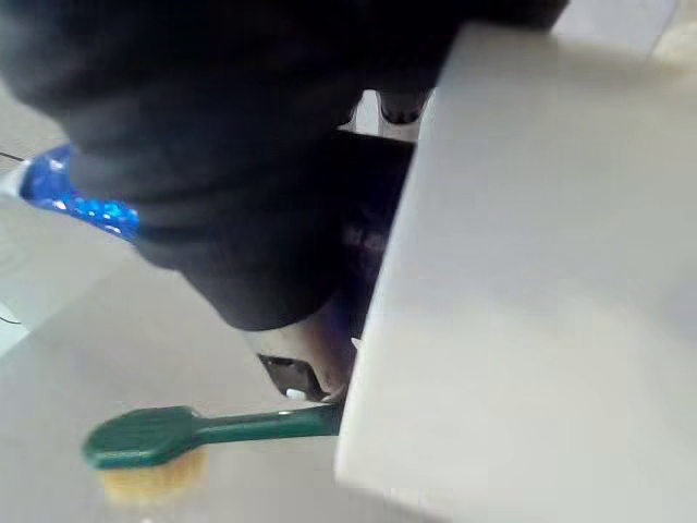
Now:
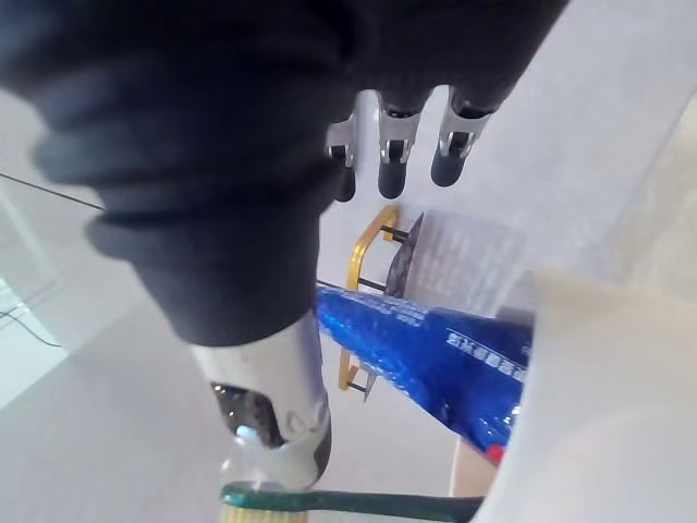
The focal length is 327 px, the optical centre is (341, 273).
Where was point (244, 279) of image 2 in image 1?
on the gripper
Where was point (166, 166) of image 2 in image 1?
on the gripper
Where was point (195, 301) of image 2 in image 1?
on the gripper
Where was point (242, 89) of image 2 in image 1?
on the gripper
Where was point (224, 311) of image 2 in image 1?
on the gripper
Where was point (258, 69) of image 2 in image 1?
on the gripper
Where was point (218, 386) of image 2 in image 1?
on the gripper
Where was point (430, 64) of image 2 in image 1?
on the gripper
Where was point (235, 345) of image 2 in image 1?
on the gripper
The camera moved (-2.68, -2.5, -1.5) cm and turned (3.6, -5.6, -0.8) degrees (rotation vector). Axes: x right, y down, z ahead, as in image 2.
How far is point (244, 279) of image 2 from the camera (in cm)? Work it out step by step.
In image 1: it moves with the camera, so can't triangulate
Depth ≈ 6.1 cm
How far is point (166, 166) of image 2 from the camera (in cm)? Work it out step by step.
In image 1: it moves with the camera, so can't triangulate
Depth ≈ 4.7 cm
